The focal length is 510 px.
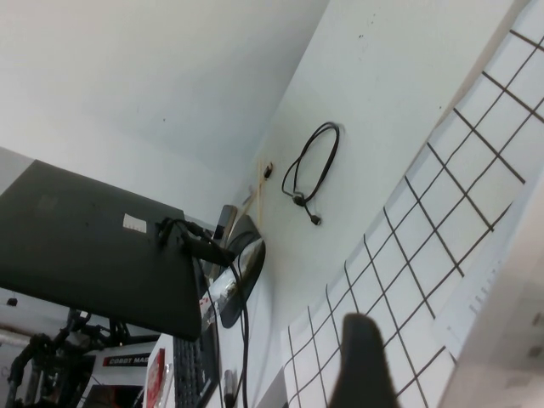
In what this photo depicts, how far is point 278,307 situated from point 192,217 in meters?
0.693

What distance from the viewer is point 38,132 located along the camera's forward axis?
1.204 metres

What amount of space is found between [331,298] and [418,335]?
171mm

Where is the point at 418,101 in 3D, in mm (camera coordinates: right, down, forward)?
(162, -124, 566)

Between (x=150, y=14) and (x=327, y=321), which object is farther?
(x=150, y=14)

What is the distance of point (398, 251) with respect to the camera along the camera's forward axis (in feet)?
1.615

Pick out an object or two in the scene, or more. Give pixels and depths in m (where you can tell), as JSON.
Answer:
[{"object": "pale page", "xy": [510, 341]}, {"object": "dark monitor", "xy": [94, 246], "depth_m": 0.753}, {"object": "coiled cable", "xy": [310, 170]}]

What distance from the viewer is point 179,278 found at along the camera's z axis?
2.557 ft

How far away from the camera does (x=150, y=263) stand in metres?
0.779

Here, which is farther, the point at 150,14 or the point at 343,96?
the point at 150,14

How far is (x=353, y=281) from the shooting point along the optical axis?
551 mm

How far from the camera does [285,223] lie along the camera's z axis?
2.688 ft

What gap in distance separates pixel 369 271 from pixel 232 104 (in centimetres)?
77.9

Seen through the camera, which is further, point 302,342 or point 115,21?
point 115,21

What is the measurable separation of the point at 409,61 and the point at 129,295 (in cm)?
45.9

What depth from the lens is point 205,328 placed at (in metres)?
0.939

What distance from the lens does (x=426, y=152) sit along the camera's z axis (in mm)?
512

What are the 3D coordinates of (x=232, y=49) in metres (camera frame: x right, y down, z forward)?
(-0.084, -0.366, 1.142)
